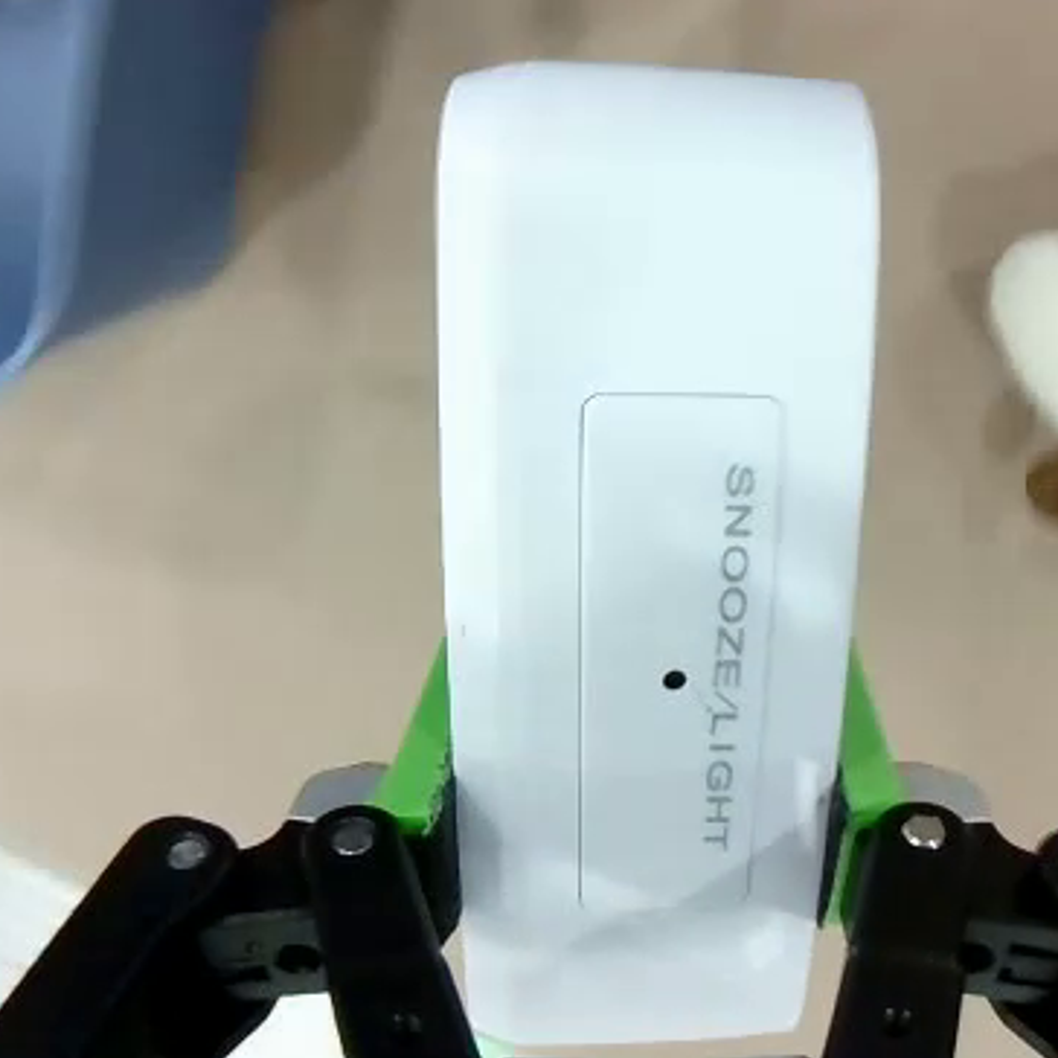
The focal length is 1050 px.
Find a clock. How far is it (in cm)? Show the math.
Pixel: (655, 579)
Opposite edges: (446, 555), (855, 555)
Size in pixels = 855 − 446 = 409 px
Real size ≈ 4.4 cm
Distance from the camera = focal length × real size ÷ size in pixels = 1050 × 4.4 ÷ 409 = 11.3 cm
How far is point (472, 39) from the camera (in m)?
0.261
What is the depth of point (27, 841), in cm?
35.4
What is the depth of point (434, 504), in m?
0.295
